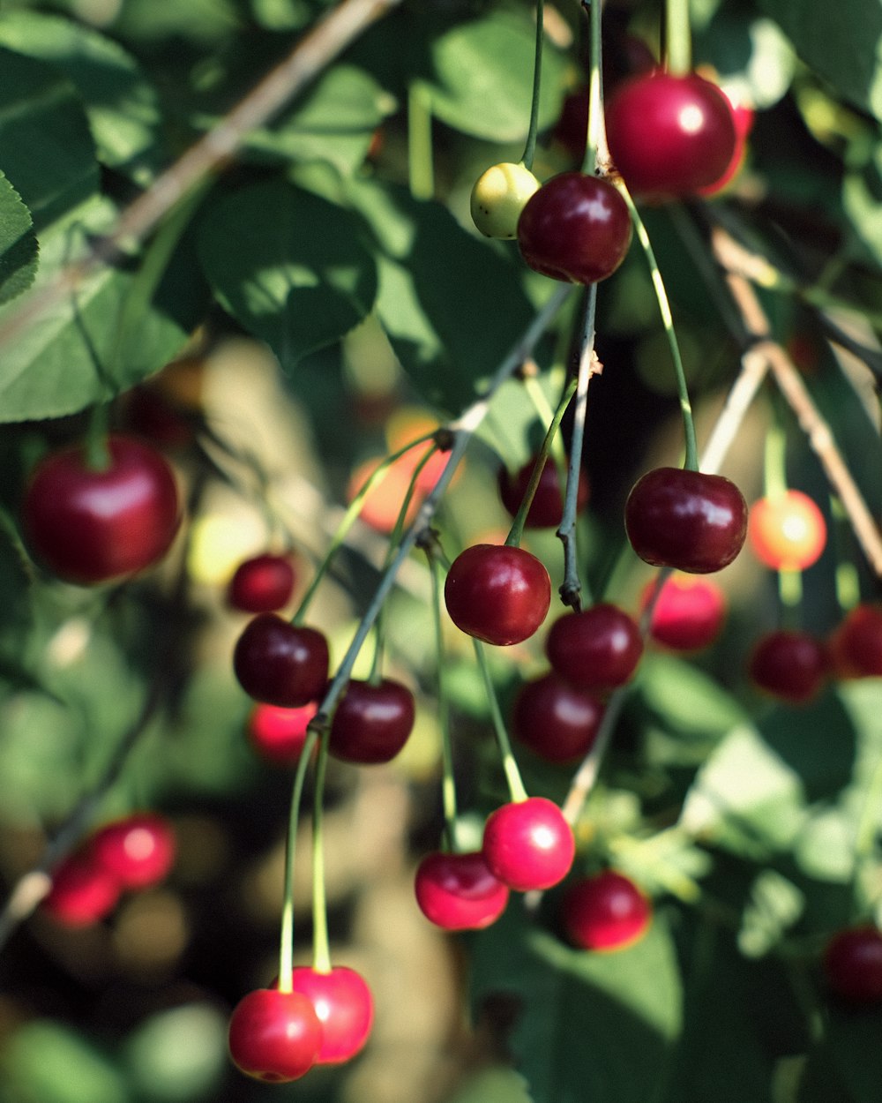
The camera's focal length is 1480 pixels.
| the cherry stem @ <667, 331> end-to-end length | 42 millimetres |
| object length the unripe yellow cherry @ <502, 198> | 11 millimetres |
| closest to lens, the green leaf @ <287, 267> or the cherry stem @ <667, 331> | the cherry stem |
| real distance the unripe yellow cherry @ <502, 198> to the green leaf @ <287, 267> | 62 millimetres |
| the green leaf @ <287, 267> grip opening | 32 millimetres |
